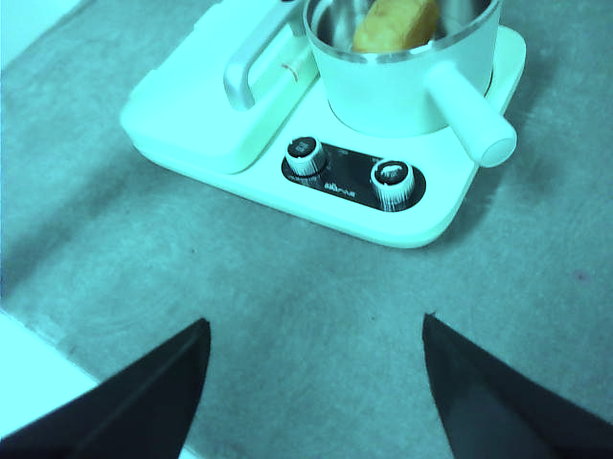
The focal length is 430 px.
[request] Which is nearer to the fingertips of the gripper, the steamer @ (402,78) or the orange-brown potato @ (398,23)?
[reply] steamer
